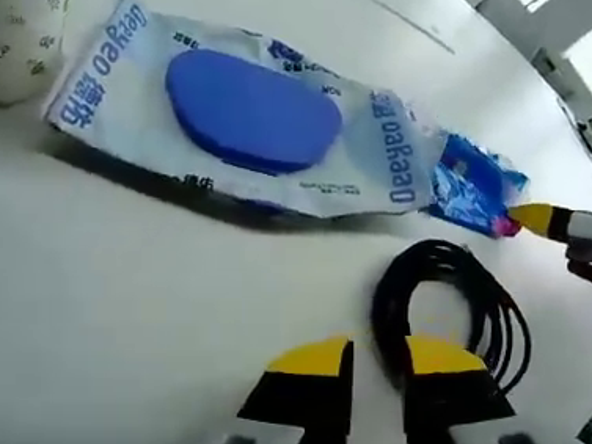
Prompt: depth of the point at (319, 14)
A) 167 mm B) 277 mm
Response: B

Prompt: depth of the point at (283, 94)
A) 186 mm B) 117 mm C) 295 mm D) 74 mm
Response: A

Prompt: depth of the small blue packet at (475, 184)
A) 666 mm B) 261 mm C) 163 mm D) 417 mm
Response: B

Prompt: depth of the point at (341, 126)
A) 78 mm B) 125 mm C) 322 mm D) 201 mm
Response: D

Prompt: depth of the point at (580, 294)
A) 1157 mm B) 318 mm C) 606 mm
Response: B

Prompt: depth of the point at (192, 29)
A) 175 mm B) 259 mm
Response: A

